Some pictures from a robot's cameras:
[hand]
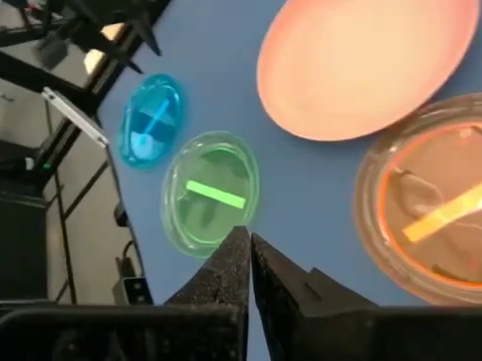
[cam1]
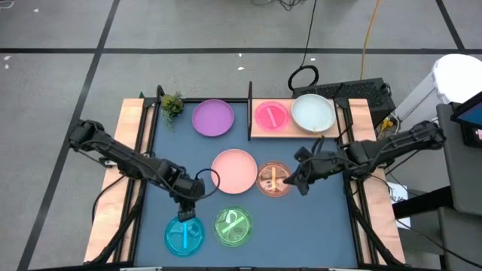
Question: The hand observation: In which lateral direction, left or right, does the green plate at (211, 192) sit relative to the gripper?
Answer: Left.

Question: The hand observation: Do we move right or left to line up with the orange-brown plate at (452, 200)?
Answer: Right!

